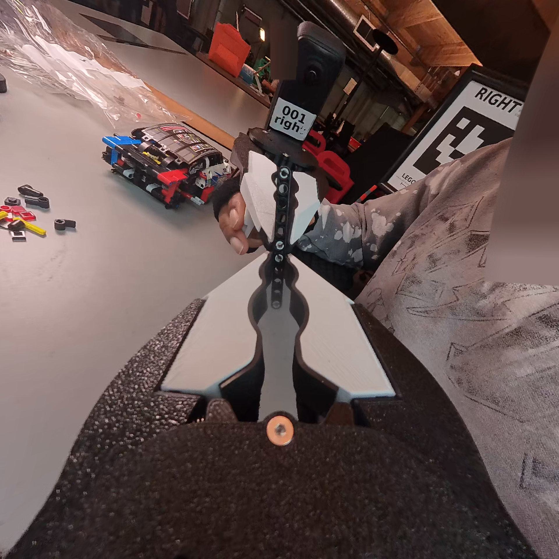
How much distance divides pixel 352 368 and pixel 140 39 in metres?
1.274

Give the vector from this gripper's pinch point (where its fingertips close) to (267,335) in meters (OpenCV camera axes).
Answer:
(-0.014, 0.077, 0.109)

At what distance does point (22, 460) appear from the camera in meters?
0.120

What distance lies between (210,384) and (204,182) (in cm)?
34.9

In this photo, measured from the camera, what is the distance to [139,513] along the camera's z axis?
4.0 centimetres

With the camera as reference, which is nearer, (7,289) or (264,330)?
(7,289)

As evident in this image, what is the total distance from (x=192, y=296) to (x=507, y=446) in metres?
0.290

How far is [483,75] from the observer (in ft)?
1.708

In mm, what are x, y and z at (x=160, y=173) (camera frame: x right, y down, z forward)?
(-143, -127, 282)

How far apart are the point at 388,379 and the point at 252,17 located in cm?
522.0

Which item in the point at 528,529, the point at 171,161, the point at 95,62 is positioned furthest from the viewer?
the point at 95,62

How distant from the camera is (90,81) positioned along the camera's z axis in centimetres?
38.7

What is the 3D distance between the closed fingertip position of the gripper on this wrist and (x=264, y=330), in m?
0.134

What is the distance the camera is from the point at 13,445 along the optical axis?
4.78 inches

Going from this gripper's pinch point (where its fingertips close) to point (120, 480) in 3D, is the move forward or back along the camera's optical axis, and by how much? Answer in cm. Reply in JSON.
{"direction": "back", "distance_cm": 10.9}

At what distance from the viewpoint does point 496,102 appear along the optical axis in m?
0.513

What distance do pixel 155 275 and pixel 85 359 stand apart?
9.7cm

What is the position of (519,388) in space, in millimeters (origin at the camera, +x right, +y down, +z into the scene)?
(179, 81, 175)

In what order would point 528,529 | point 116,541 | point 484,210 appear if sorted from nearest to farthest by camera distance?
point 116,541, point 528,529, point 484,210

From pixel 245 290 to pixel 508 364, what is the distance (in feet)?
0.713

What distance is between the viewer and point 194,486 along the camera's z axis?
44mm

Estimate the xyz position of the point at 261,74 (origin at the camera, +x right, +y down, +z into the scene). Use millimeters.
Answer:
(-263, -3000, 3440)

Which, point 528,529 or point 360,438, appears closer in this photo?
point 360,438

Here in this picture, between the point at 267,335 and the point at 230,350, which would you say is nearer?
the point at 230,350

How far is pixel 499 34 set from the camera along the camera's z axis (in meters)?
2.861

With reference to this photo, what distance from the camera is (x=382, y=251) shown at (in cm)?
39.0

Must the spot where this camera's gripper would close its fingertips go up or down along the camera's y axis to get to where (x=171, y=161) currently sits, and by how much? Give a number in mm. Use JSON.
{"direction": "up", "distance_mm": 139}
